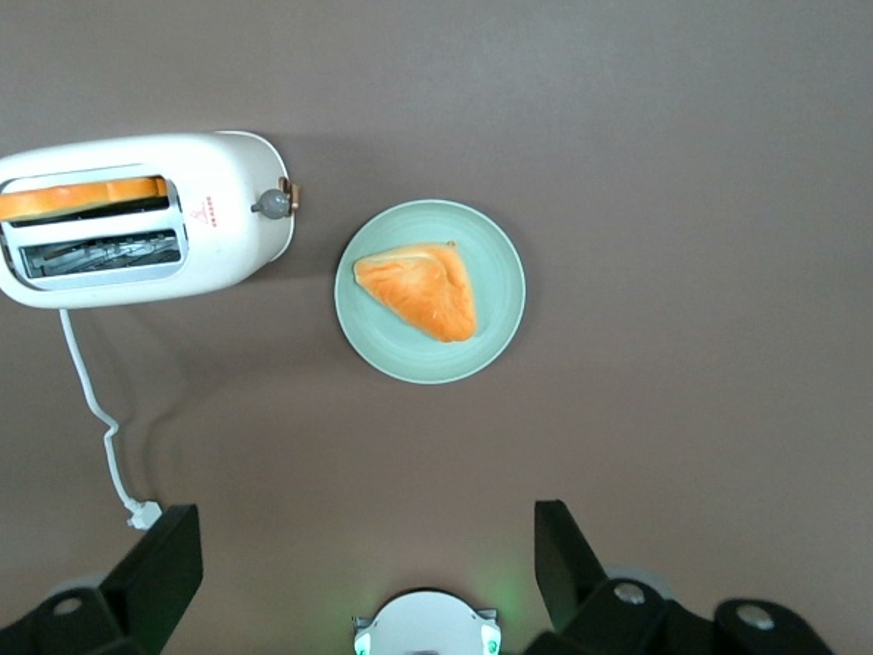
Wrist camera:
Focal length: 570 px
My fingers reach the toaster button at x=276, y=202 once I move 9.7 cm to the left, 9.4 cm up and 31.0 cm forward.
